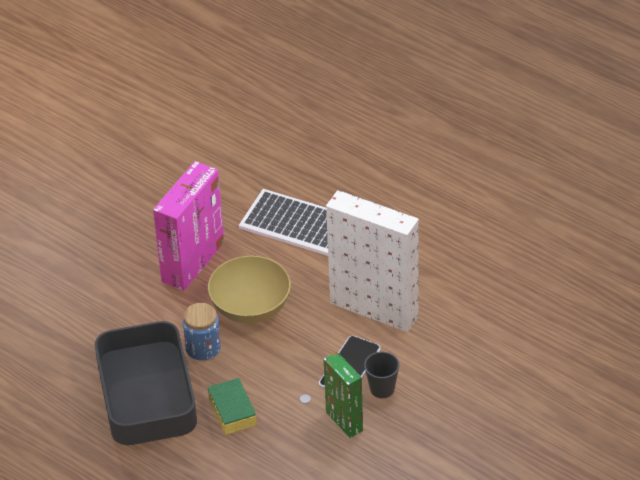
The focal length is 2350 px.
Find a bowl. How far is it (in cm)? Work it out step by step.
Location: (249, 288)
Opposite edges: (208, 290), (289, 290)
Span in pixels = 289 - 208 = 81 px
Real span ≈ 18.0 cm
Distance = focal length * real span / span in pixels = 2350 * 18.0 / 81 = 522.2 cm
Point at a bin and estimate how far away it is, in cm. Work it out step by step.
Location: (145, 383)
Opposite edges: (103, 391), (188, 374)
Span in pixels = sqrt((188 - 103)^2 + (391 - 374)^2) = 87 px
Real span ≈ 18.6 cm
Distance = focal length * real span / span in pixels = 2350 * 18.6 / 87 = 502.4 cm
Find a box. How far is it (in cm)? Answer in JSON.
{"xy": [189, 225], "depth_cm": 519.0}
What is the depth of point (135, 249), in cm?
538.2
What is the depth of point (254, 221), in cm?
540.9
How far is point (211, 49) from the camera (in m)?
5.86
